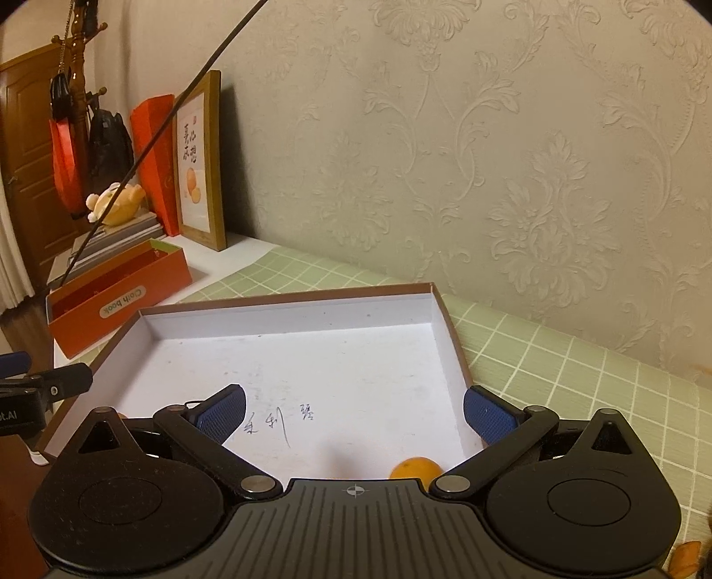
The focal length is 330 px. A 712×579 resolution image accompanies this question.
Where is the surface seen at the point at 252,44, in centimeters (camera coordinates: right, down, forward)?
(-16.5, -44.2, 40.7)

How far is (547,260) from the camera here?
0.949 feet

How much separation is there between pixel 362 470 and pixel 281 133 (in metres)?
0.48

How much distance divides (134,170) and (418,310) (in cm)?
37.2

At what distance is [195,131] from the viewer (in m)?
0.55

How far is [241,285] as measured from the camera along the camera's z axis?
455 millimetres

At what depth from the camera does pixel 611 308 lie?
0.837 feet

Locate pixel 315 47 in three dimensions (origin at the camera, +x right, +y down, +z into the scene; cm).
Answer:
(-4.8, -35.0, 34.3)

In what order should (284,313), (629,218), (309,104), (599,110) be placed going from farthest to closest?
1. (309,104)
2. (284,313)
3. (629,218)
4. (599,110)

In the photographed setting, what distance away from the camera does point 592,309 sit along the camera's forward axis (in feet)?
0.89

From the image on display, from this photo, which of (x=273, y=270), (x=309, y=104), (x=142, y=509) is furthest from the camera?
(x=273, y=270)

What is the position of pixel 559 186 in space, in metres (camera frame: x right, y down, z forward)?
(0.191, -0.113, 0.248)

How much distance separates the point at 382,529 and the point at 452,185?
0.34 meters

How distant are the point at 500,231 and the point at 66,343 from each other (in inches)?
22.09

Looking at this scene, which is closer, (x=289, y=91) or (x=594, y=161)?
(x=594, y=161)

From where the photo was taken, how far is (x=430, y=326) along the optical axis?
0.32 m

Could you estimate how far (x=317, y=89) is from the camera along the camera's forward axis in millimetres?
380

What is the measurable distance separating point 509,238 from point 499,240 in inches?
0.47

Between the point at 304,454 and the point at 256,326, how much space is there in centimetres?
16.3

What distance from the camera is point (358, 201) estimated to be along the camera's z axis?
428 mm

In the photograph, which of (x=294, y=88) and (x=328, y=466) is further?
(x=294, y=88)

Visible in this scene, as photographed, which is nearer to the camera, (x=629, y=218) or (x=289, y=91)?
(x=629, y=218)

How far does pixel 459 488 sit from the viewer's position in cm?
5.6
